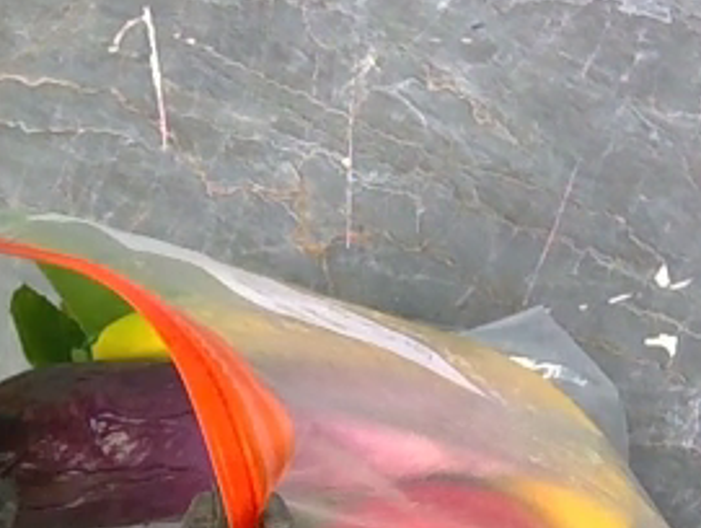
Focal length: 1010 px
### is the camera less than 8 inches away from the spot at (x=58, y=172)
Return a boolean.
false

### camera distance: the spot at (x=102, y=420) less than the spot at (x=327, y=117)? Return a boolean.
true

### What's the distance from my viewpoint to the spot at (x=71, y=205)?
16.4 inches

